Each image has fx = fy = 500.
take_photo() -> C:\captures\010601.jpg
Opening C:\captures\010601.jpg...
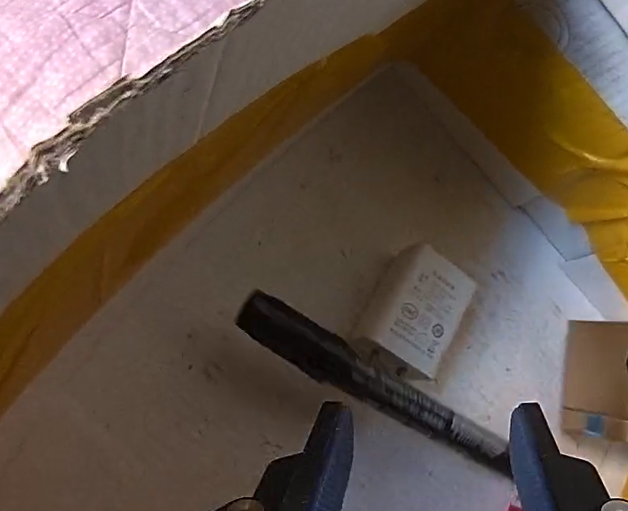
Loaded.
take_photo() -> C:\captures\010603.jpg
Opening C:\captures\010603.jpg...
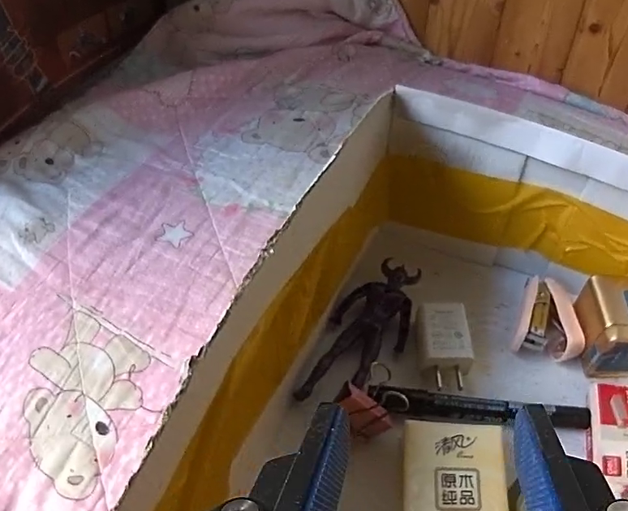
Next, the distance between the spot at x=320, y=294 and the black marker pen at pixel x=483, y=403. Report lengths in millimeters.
about 112 millimeters

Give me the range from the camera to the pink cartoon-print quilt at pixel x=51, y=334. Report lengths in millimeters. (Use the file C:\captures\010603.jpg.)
about 318 millimeters

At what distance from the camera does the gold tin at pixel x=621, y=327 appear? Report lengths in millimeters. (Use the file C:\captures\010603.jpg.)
about 252 millimeters

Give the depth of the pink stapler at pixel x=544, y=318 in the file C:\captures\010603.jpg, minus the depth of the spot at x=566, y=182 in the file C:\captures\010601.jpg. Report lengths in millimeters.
102 millimeters

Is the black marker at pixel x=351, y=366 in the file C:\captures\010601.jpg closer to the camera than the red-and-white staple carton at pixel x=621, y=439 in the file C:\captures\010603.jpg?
yep

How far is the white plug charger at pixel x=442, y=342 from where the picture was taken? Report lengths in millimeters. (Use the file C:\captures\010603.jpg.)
about 283 millimeters

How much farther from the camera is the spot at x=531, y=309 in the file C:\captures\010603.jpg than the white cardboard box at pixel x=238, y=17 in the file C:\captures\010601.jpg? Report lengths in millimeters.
233 millimeters

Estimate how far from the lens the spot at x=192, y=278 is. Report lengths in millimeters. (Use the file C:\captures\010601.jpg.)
about 172 millimeters

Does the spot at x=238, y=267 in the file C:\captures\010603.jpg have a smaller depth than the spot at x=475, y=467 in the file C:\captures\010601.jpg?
nope

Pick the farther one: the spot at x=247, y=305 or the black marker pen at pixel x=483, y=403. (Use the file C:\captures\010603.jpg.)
the black marker pen at pixel x=483, y=403

